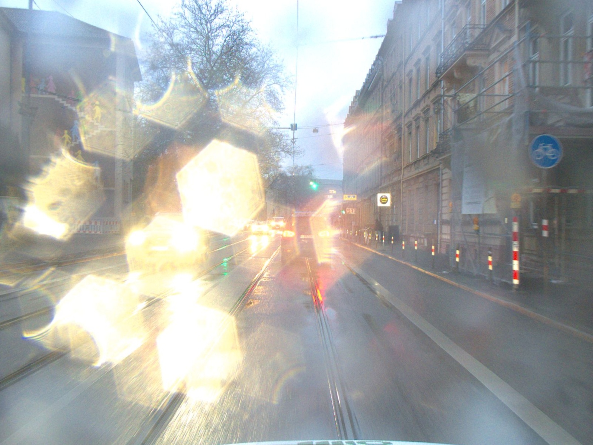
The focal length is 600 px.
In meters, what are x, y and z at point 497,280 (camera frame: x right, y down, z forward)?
(4.45, 1.21, 13.11)

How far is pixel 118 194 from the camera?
45342 mm

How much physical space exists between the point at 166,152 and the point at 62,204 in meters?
10.8

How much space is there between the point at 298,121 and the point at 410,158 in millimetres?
12950

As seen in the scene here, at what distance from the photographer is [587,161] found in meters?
13.0

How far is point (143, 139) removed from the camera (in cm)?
4326

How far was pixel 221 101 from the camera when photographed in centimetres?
4162

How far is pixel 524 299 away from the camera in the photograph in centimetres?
1291

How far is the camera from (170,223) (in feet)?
63.7

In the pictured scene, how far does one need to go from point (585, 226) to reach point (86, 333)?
12359 mm

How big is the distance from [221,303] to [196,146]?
1367 inches

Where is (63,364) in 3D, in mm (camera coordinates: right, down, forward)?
(-2370, 1376, 6176)

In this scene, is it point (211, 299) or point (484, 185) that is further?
point (484, 185)

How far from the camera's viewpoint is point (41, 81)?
4419 cm

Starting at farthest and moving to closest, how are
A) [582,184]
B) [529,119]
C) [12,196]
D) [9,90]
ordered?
[9,90] → [12,196] → [582,184] → [529,119]

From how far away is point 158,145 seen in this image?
36.8 m

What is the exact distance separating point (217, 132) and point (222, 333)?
38.3 meters

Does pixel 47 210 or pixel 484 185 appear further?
pixel 47 210

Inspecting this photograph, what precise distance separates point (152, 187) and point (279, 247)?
2461 inches

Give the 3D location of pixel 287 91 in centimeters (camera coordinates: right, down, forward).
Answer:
(-43, -584, 2797)

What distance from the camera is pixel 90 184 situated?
4493 cm

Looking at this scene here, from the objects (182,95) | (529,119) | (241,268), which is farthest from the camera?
(182,95)
